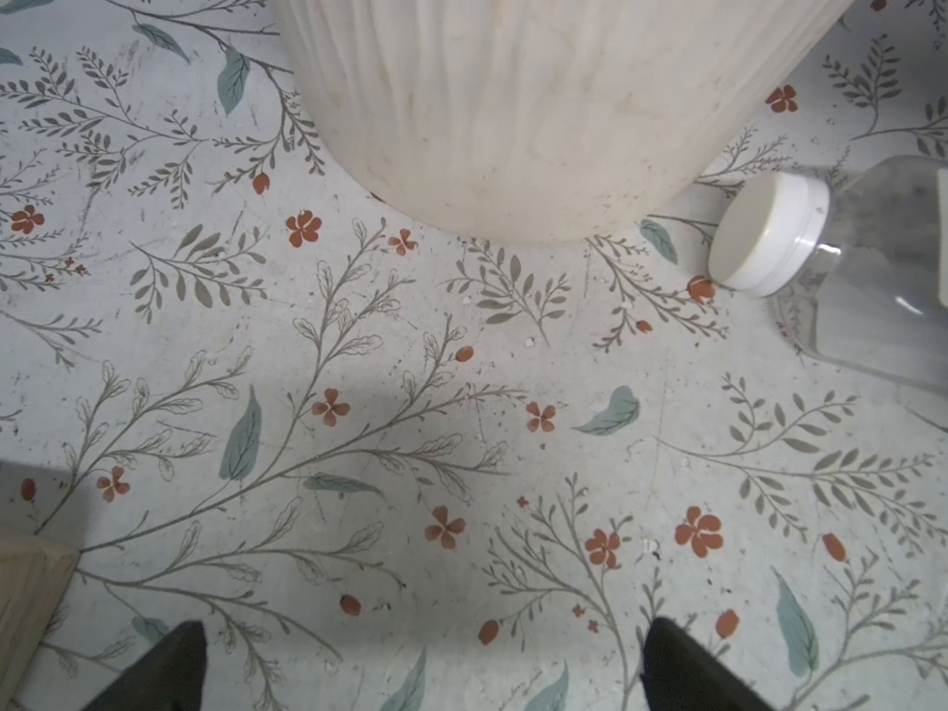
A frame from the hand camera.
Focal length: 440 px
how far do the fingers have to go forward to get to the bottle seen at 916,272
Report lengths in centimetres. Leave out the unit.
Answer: 8.0
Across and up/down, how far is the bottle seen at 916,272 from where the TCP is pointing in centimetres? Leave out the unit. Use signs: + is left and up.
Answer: (-15.9, +5.6)
